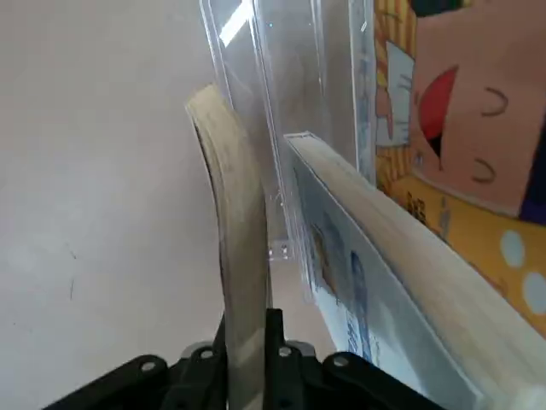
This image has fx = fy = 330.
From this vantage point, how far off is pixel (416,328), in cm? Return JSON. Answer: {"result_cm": 11.1}
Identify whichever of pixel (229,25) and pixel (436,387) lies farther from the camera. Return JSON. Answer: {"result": "pixel (229,25)"}
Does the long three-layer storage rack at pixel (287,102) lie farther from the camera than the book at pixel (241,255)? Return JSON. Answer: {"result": true}
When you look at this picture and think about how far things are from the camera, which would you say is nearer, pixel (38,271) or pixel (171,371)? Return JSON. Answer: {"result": "pixel (171,371)"}
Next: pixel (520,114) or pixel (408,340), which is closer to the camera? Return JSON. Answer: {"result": "pixel (520,114)"}
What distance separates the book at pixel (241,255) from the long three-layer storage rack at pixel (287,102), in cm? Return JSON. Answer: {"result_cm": 26.1}
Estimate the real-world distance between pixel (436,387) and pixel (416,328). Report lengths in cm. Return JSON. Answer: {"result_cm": 1.8}
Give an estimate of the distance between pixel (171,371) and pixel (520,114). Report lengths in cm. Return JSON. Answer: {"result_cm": 12.5}
